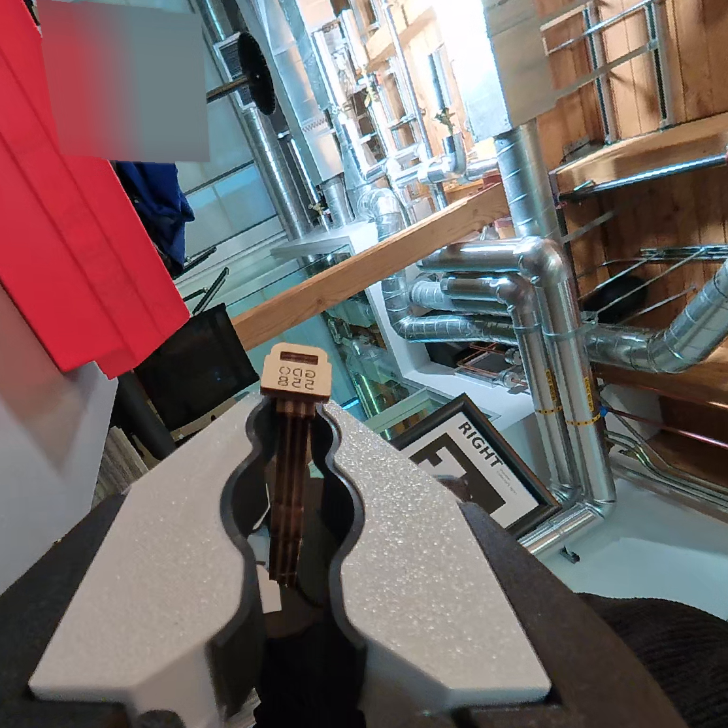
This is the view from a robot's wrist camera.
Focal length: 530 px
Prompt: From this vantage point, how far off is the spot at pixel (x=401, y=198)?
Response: 435cm

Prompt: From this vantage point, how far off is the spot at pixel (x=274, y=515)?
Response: 14cm

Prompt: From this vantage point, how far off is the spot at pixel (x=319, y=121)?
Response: 534cm

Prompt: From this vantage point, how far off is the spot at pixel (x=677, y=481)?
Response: 312cm

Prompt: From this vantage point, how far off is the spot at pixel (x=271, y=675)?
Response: 32cm

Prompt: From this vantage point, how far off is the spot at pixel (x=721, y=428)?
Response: 321cm

